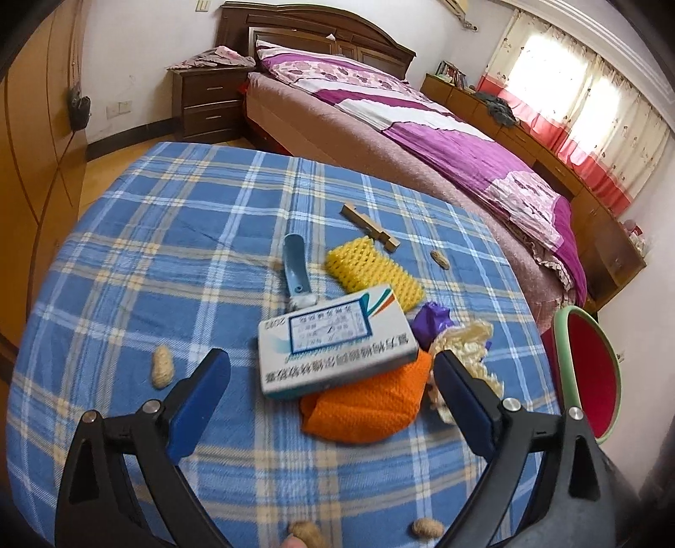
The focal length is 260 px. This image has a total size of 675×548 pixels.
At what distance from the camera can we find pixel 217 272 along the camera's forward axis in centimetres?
19.3

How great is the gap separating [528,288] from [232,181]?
756mm

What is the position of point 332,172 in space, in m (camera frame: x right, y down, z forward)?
(-0.003, -0.147, 0.339)

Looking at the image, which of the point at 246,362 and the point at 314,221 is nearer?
the point at 246,362

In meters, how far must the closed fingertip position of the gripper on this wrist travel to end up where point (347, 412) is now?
0.043

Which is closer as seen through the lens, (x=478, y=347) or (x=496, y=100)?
(x=478, y=347)

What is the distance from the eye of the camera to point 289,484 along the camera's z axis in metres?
0.117

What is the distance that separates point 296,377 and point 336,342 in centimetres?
3.0

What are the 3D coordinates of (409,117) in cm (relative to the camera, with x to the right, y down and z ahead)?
(36.7, -78.9, 105.2)

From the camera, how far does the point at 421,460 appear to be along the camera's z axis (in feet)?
0.475

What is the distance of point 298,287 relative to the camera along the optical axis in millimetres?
200

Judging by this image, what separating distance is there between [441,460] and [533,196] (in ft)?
4.074

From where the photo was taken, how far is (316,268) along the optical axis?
22.6 cm

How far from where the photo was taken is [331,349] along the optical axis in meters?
0.139

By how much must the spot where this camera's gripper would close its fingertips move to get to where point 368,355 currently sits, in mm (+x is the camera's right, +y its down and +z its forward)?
(18, 6, 2)

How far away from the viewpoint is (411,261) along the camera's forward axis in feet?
0.884

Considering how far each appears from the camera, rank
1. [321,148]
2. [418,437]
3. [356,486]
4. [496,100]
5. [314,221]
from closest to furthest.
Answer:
[356,486] → [418,437] → [314,221] → [321,148] → [496,100]

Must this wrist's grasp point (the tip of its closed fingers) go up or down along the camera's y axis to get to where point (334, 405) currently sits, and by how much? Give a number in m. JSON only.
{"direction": "down", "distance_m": 0.038}

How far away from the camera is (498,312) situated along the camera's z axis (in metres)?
0.265

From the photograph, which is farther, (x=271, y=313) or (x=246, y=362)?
(x=271, y=313)

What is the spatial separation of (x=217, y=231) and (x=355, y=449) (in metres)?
0.211

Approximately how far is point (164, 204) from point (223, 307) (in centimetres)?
14.4

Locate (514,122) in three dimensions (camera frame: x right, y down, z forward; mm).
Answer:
(2004, -1752, 1974)

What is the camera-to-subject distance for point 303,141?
3.403ft

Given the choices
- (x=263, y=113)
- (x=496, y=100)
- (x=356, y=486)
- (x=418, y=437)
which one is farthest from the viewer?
(x=496, y=100)

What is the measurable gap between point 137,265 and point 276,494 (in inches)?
7.87

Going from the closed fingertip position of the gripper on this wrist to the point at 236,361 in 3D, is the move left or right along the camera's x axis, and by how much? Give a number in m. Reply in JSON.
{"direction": "left", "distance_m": 0.065}
